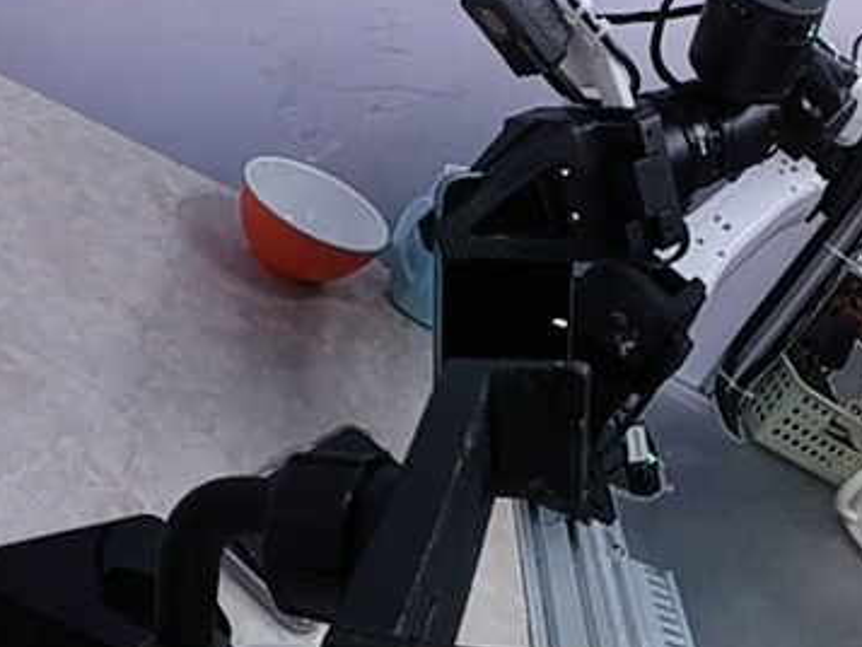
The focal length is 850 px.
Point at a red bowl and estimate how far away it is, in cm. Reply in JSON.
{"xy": [324, 249], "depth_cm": 57.2}
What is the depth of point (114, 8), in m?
0.69
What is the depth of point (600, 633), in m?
0.47
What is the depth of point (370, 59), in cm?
71.6
